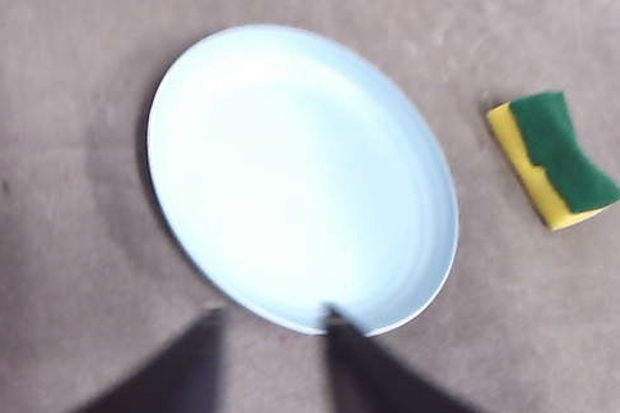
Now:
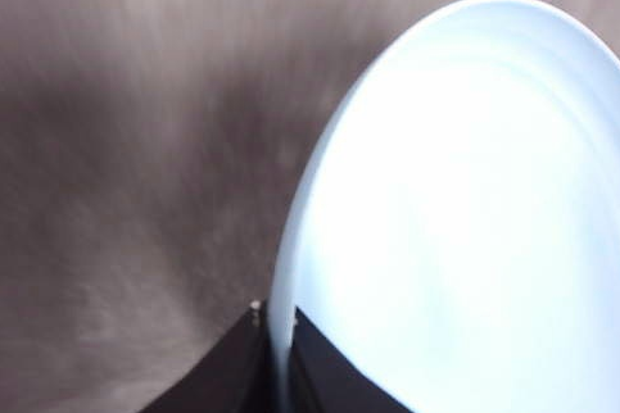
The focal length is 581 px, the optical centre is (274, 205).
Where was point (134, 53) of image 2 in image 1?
out of view
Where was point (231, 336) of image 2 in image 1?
on the gripper
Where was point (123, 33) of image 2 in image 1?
out of view
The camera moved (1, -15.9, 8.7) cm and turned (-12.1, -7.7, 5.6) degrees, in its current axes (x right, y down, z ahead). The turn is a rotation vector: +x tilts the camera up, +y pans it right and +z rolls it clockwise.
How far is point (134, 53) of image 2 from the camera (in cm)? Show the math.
Match in image 1: out of view, so can't triangulate
Depth ≈ 26.4 cm
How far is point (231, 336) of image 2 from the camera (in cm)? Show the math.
Match in image 1: it moves with the camera, so can't triangulate
Depth ≈ 11.2 cm
